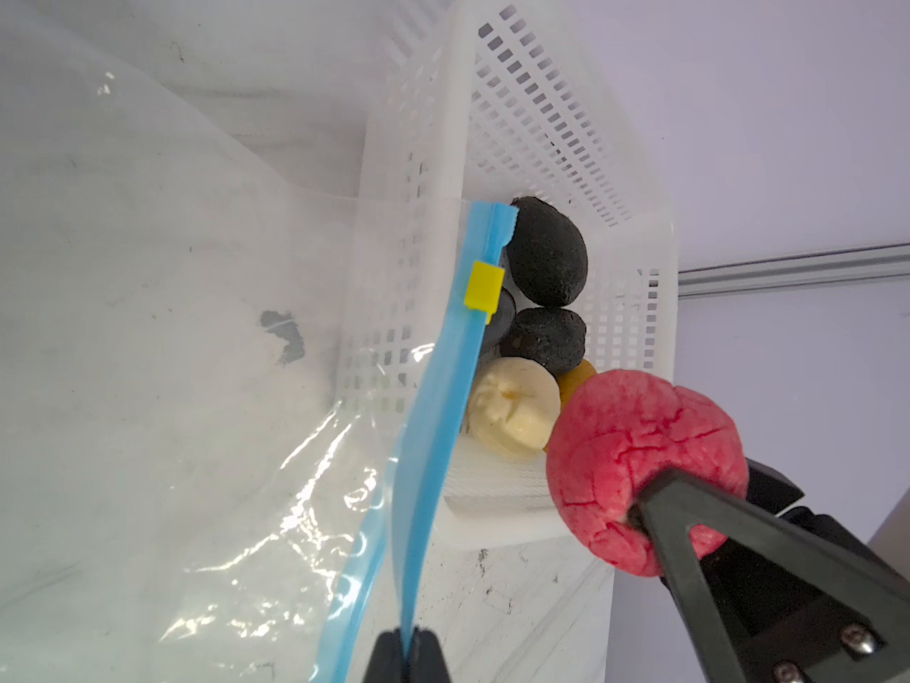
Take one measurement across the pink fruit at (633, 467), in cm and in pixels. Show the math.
Real size ≈ 6.4 cm
Endpoints: (568, 528), (708, 399)
Apparent size = √((708 - 568)² + (528 - 399)²) = 190 px
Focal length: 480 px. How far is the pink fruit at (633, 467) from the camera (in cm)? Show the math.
Distance = focal length × real size / apparent size = 480 × 6.4 / 190 = 16.2 cm
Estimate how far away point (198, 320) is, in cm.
22.2
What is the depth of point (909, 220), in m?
0.526
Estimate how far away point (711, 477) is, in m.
0.153
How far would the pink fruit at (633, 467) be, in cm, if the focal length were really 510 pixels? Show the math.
Distance = focal length × real size / apparent size = 510 × 6.4 / 190 = 17.2 cm
